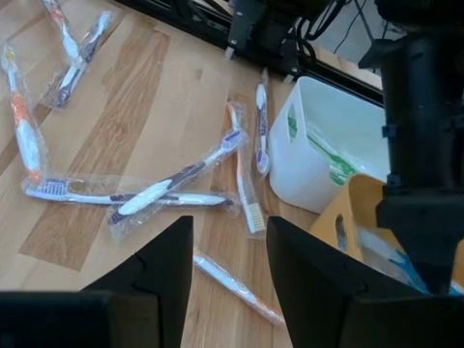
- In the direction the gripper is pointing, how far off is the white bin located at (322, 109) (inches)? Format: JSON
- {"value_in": 12.1}
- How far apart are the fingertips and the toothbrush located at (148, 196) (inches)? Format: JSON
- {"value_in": 6.9}
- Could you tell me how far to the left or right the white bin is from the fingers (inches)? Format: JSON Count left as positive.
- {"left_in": -5.6}
